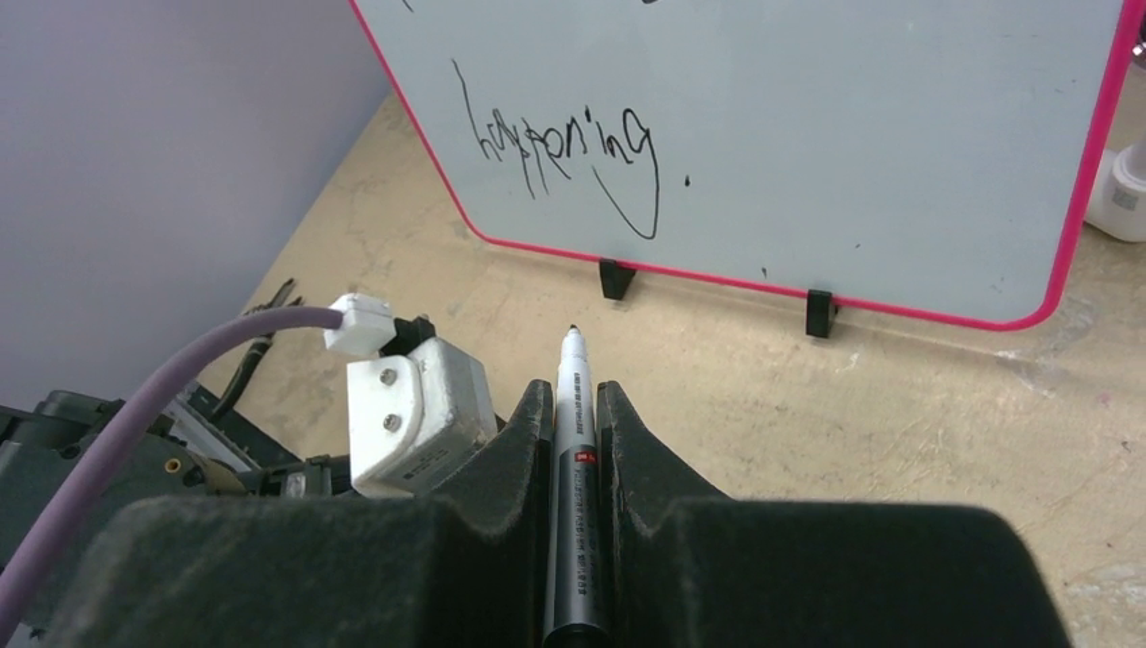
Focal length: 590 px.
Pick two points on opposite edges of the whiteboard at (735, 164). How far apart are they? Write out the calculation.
Actual size ≈ 40.7 cm
Opposite edges: (438, 164), (1096, 164)
Apparent size = 1096 - 438 = 658 px
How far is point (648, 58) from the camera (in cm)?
29.7
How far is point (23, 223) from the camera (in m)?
0.557
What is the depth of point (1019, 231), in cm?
25.1
